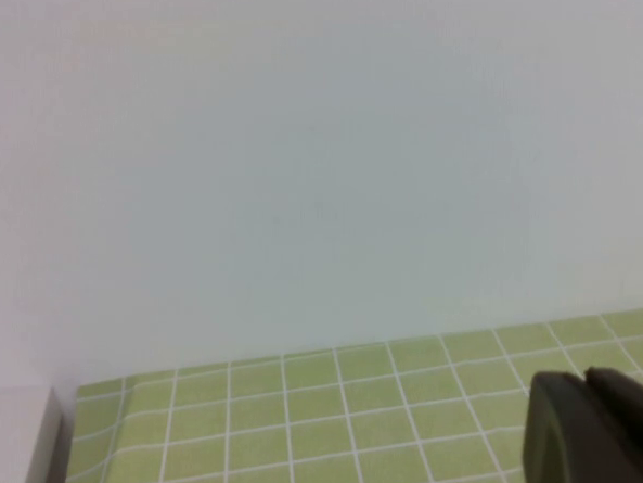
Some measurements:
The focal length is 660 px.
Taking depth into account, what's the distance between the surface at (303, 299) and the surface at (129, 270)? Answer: 5.7 inches
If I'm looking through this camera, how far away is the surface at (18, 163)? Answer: 19.3 inches
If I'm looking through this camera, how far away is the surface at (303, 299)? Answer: 22.4 inches
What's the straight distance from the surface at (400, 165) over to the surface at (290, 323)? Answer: 6.9 inches
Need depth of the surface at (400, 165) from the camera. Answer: 20.1 inches
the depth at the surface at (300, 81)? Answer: 18.6 inches
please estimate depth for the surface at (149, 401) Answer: 22.9 inches
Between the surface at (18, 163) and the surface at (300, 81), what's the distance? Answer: 8.5 inches
